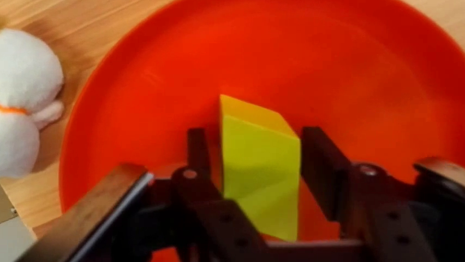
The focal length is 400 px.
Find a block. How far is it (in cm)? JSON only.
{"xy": [260, 142], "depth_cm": 15.4}
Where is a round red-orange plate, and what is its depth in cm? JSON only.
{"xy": [299, 42], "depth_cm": 17.0}
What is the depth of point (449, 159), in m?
0.172
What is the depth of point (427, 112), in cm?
17.0
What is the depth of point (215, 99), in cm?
18.0
